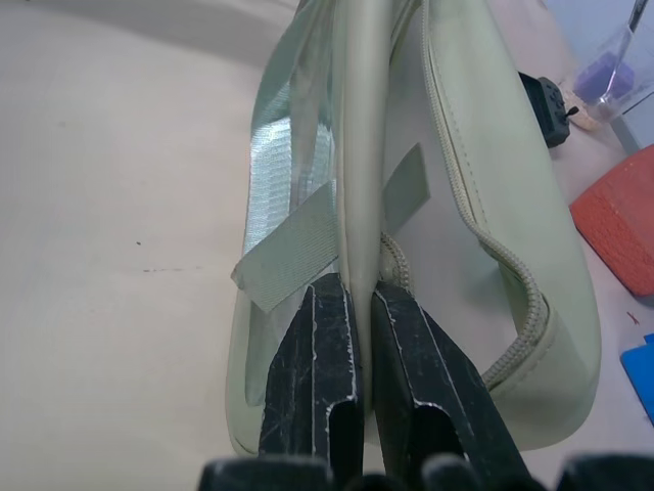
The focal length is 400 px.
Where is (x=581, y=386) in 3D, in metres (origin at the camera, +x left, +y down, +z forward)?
(-0.060, 0.033, 0.093)

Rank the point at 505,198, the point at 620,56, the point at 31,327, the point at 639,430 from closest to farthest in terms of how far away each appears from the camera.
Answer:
the point at 505,198 < the point at 31,327 < the point at 639,430 < the point at 620,56

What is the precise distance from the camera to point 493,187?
0.375 ft

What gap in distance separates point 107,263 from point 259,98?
0.12 meters

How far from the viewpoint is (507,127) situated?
0.12 metres

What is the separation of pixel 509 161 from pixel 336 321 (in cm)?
7.8

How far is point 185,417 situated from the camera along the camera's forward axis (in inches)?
8.06

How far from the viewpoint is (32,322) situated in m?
0.20

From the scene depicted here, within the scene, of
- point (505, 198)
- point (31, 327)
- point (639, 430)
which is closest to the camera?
point (505, 198)

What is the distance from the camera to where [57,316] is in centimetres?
20.2

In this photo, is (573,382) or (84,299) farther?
(84,299)

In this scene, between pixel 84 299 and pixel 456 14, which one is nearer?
pixel 456 14

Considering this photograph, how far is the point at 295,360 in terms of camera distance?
0.07 m

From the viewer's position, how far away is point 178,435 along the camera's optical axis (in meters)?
0.20

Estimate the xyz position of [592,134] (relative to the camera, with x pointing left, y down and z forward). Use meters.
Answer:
(-0.386, -0.160, 0.579)

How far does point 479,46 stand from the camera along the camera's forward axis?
136 millimetres

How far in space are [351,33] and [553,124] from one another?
463 millimetres

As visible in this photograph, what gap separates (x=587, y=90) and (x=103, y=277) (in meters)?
0.63

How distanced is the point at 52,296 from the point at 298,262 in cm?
16.3

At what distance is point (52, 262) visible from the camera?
0.697ft

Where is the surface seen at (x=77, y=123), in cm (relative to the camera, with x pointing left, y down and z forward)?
(15.8, -7.8, 25.7)

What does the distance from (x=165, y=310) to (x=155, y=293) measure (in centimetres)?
1.1

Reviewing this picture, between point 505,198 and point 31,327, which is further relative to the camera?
point 31,327
